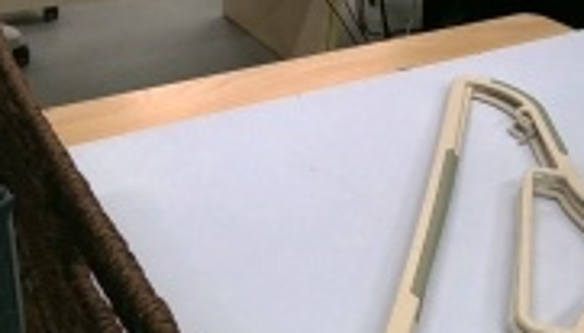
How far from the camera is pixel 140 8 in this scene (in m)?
2.348

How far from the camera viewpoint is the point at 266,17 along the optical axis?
209.2cm

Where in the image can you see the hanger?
[492, 318]

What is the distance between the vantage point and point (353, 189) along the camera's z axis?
17.72 inches

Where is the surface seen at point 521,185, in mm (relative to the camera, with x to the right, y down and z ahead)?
(150, 13, 462)

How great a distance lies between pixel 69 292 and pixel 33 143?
5.9 cm

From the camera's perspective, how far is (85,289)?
256mm

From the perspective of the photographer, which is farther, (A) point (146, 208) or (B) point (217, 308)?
(A) point (146, 208)

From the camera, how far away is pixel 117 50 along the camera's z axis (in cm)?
205.5

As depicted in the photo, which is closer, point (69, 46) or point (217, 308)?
point (217, 308)

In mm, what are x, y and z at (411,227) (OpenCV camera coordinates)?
(71, 37, 420)

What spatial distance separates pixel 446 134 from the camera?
1.660 feet

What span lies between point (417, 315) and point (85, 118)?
312 mm

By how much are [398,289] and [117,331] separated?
0.172m

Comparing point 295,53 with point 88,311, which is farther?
point 295,53

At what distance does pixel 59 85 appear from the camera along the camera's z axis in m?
1.837

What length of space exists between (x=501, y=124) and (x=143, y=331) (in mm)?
419

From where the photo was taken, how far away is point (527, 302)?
0.362 metres
